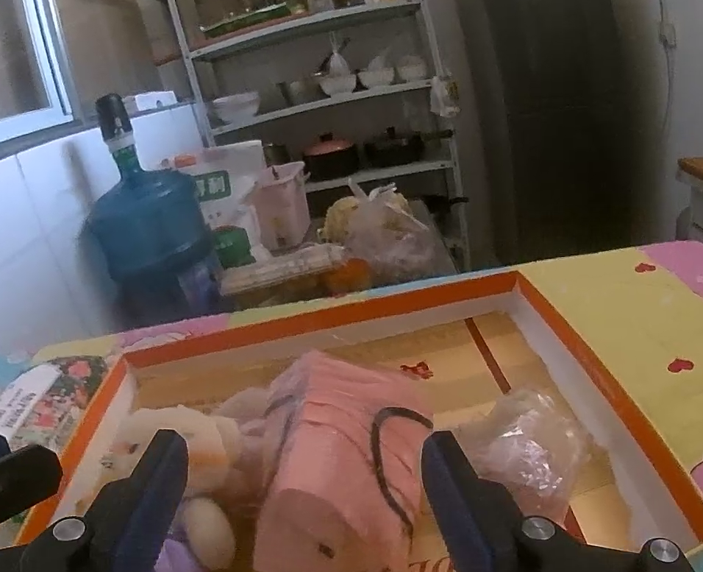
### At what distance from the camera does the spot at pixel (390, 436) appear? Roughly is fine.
about 16 cm

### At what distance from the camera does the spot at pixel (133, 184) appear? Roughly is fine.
about 90 cm

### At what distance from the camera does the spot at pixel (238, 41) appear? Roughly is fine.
about 161 cm

